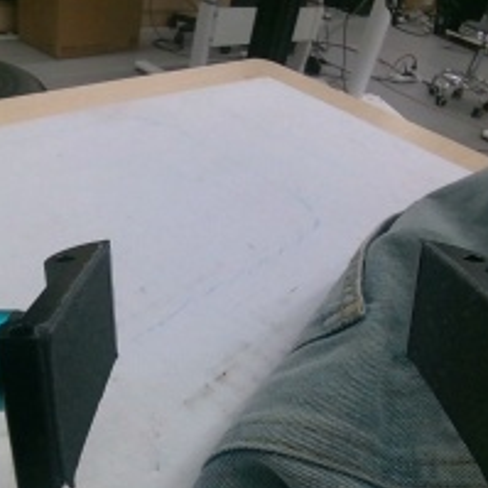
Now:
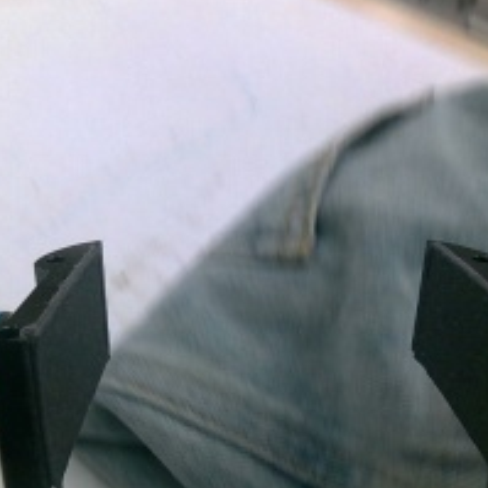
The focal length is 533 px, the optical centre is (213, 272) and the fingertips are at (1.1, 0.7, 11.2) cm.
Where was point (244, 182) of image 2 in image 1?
[315, 293]
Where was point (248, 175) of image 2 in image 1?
[319, 286]
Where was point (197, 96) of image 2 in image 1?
[270, 213]
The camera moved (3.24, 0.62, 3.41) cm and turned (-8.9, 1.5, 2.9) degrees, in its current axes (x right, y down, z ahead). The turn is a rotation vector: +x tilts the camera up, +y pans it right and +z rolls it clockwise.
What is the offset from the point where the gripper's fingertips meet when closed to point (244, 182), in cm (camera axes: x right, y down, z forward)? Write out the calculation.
In image 1: (315, 293)
Lens distortion: small
Corrected for the turn = (315, 293) rotated by (8.9, -1.5, -2.9) degrees = (300, 205)
Disparity in x = 300 - 244 = 56 px
Pixels from centre = 300 - 213 = 87 px
Depth = (focal length * move right - pixels from centre * move ahead) / disparity = (533 * 3.24 - 87 * 3.41) / 56 = (1726.92 - 296.67) / 56 = 1430.25 / 56 = 25.5 cm
Right of the camera = (x - centre x) * depth / focal length = (244 - 213) * 25.5 / 533 = 1.5 cm
Down from the camera = (y - centre y) * depth / focal length = (182 - 272) * 25.5 / 533 = -4.3 cm
Offset = (right, down, depth) - fingertips = (1.5, -4.3, 25.5) - (1.1, 0.7, 11.2) = (0.4, -5.0, 14.3) cm
Would closing now pinch that exact spot? no
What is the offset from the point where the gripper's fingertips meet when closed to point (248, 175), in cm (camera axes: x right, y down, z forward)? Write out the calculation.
In image 1: (319, 286)
Lens distortion: small
Corrected for the turn = (319, 286) rotated by (8.9, -1.5, -2.9) degrees = (304, 198)
Disparity in x = 304 - 248 = 56 px
Pixels from centre = 304 - 213 = 91 px
Depth = (focal length * move right - pixels from centre * move ahead) / disparity = (533 * 3.24 - 91 * 3.41) / 56 = (1726.92 - 310.31) / 56 = 1416.61 / 56 = 25.3 cm
Right of the camera = (x - centre x) * depth / focal length = (248 - 213) * 25.3 / 533 = 1.7 cm
Down from the camera = (y - centre y) * depth / focal length = (175 - 272) * 25.3 / 533 = -4.6 cm
Offset = (right, down, depth) - fingertips = (1.7, -4.6, 25.3) - (1.1, 0.7, 11.2) = (0.6, -5.3, 14.1) cm
Would closing now pinch that exact spot? no
